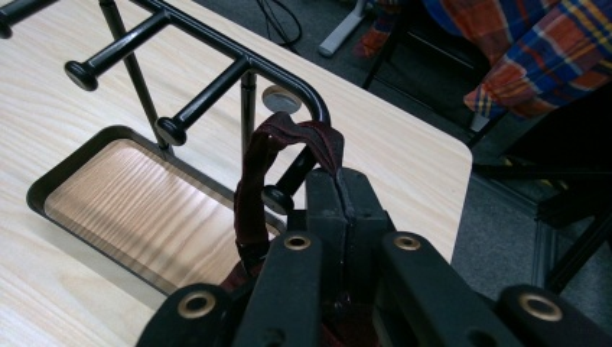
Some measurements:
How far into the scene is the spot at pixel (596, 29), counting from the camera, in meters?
About 0.625 meters
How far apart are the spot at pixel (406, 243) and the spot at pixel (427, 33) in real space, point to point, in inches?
About 40.3 inches
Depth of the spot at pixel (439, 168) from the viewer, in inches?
About 15.2 inches
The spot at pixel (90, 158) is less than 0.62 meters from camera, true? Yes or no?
Yes
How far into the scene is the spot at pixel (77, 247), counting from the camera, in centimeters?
About 25.9 centimeters
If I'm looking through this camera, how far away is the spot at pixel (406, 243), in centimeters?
About 7.3 centimeters
